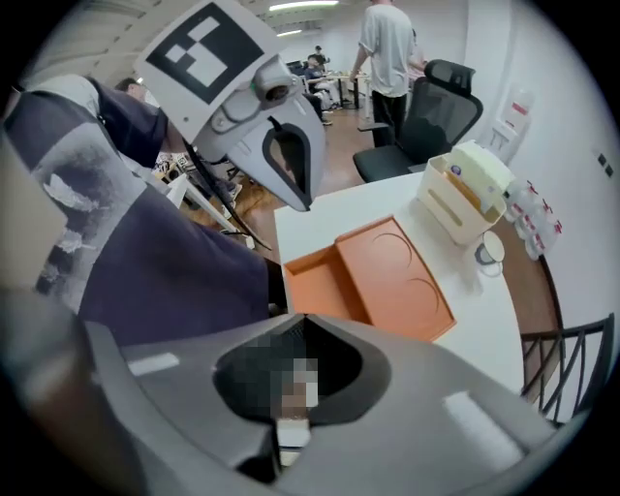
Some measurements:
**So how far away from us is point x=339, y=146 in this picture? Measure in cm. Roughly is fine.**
about 179 cm

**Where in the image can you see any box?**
x=373, y=276

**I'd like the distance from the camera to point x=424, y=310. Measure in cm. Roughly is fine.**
about 23 cm

